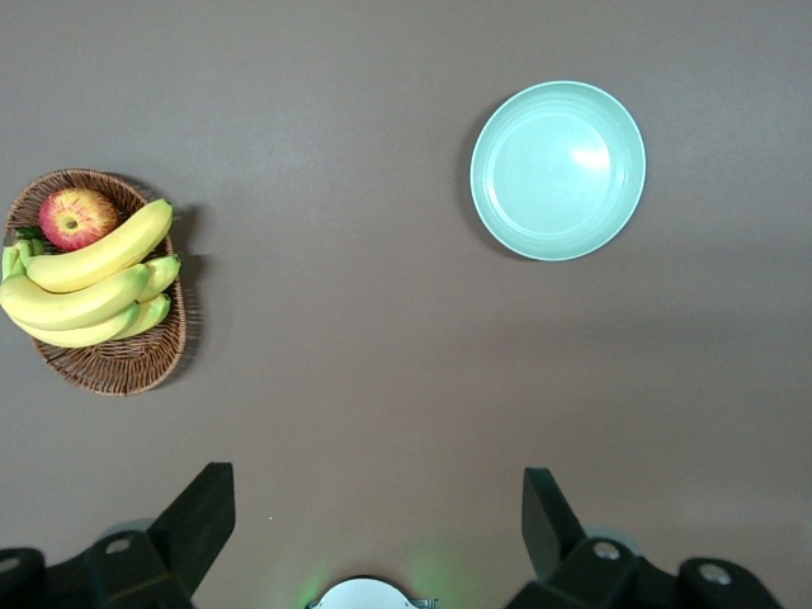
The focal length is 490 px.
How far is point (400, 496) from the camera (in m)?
0.69
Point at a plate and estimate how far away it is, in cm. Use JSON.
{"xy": [560, 152], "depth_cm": 57.1}
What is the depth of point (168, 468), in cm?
68.7
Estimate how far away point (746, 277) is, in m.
0.60
